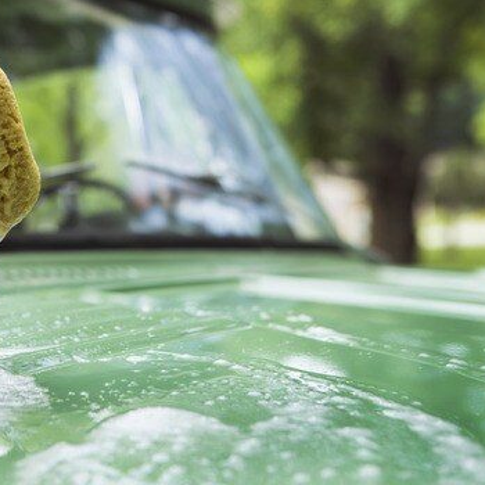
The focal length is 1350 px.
* **viewer distance to the spot at (13, 142):** 1.4 m.
* **viewer distance to the windshield wiper near (204, 180):** 2.7 m.
* **viewer distance to the spot at (60, 151):** 2.7 m.
* **viewer distance to the spot at (180, 4):** 3.1 m.
* **viewer distance to the spot at (29, 179):** 1.4 m.
